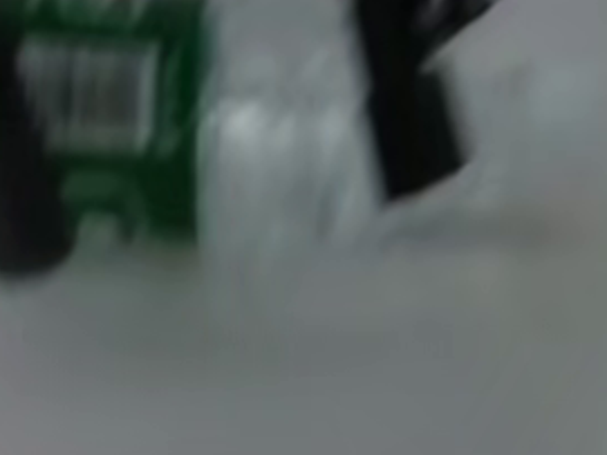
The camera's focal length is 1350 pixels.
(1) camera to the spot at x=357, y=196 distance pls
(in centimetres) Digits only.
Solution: 34.9
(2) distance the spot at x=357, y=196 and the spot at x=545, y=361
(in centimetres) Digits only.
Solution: 6.4
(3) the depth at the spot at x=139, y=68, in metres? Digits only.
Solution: 0.309
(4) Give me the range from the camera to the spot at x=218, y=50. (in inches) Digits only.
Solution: 12.3
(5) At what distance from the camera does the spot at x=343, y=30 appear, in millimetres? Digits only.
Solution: 323
